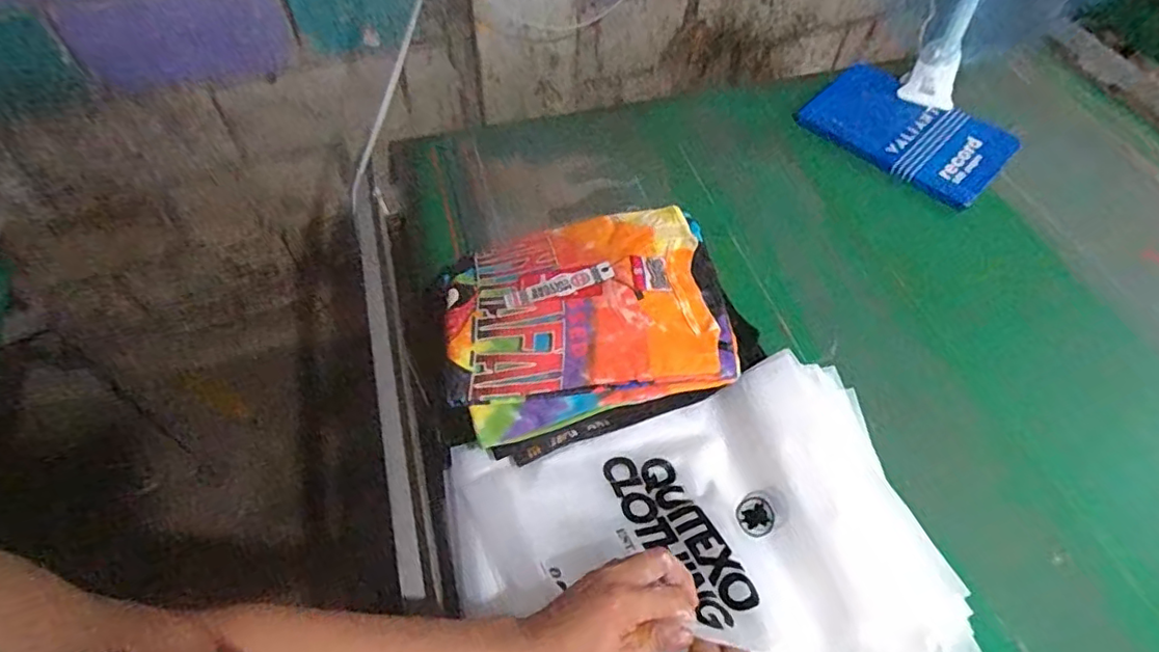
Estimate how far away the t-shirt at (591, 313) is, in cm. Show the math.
Edges: (447, 361), (719, 286)
Actual span ≈ 29.2 cm
Span in the image = √((719 - 447)² + (361 - 286)²) = 282 px
Focal length ≈ 620 px
Depth = focal length × actual span / span in the image = 620 × 29.2 / 282 = 64.2 cm
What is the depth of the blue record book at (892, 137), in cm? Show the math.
Edges: (820, 90), (995, 177)
Actual span ≈ 30.4 cm
Span in the image = √((995 - 820)² + (177 - 90)²) = 195 px
Depth = focal length × actual span / span in the image = 620 × 30.4 / 195 = 96.7 cm
